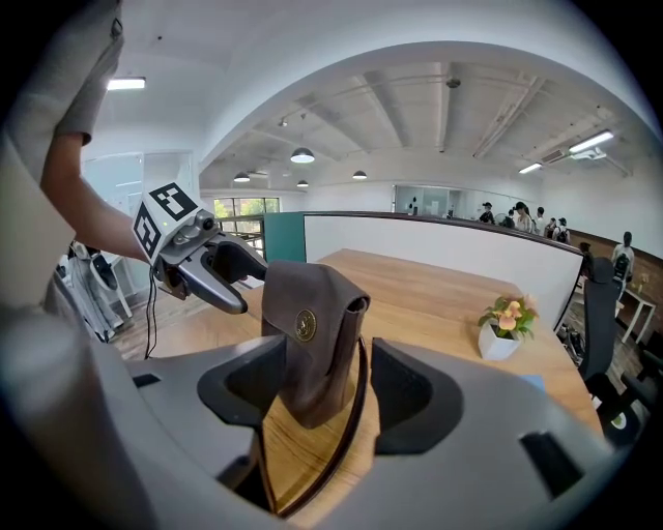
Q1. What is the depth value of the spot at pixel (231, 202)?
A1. It's 5.008 m away.

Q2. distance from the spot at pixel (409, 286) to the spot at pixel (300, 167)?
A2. 6.677 m or so.

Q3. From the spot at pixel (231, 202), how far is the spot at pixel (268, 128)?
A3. About 3.025 m apart.

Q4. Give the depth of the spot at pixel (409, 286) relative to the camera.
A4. Maybe 0.553 m.

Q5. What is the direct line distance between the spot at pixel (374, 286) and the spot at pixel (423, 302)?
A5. Straight line: 0.178 m.

